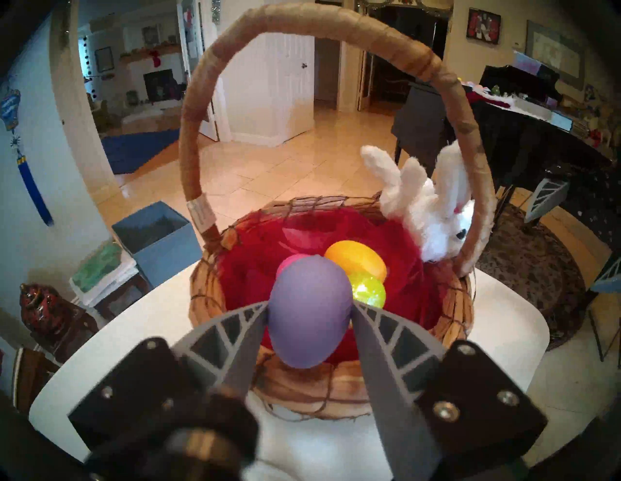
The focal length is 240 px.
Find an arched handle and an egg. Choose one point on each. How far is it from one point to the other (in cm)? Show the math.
Arched handle: at (412, 57), depth ~ 9.2 cm
Egg: at (311, 298), depth ~ 11.1 cm
Difference in the image plane ~ 11.7 cm
Depth difference = 11.1 - 9.2 = 1.9 cm
Distance = sqrt(difference in the image plane**2 + depth difference**2) = sqrt(11.7**2 + 1.9**2) = 11.9 cm
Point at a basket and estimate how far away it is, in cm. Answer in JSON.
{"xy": [326, 391], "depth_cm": 12.2}
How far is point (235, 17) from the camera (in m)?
2.138
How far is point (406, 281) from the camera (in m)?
0.194
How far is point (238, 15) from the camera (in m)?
2.109
